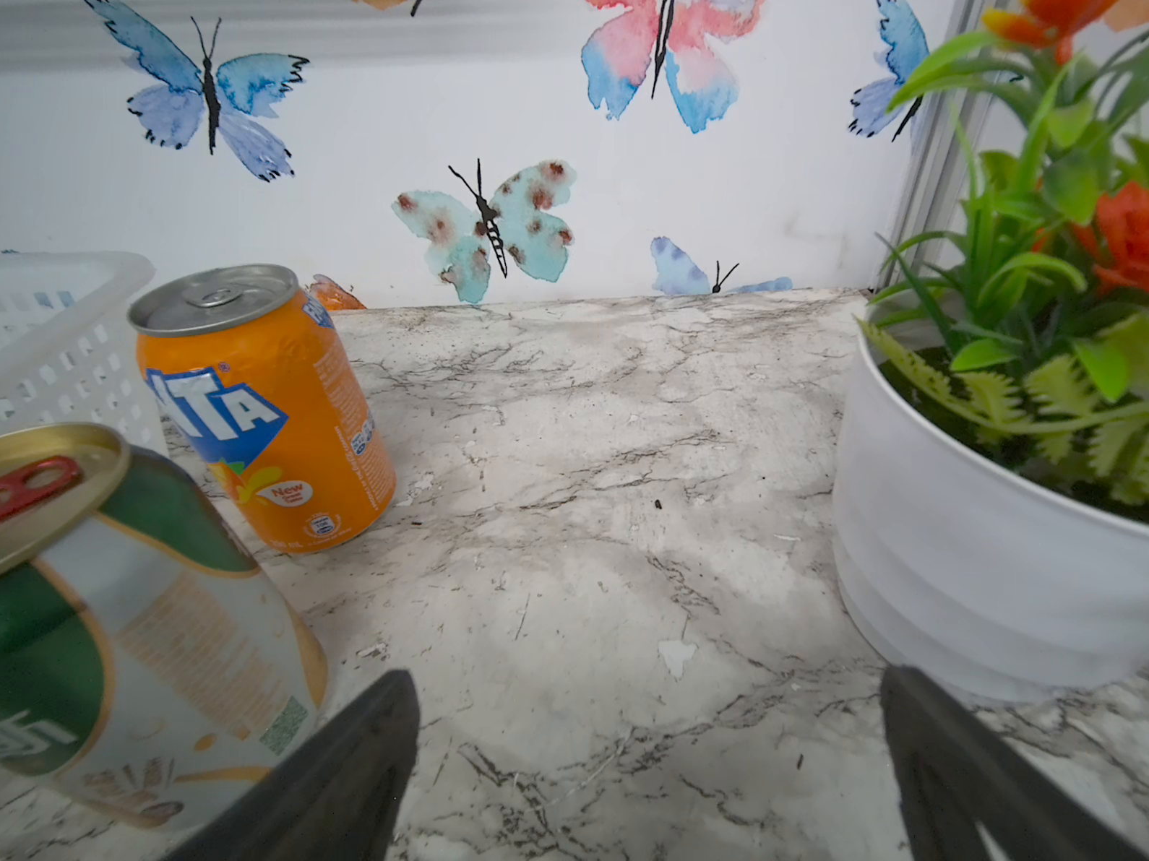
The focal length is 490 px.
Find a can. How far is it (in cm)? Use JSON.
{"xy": [136, 664], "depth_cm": 11.8}
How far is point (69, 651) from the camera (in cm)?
10.7
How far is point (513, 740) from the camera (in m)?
0.18
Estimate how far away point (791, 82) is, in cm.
37.8
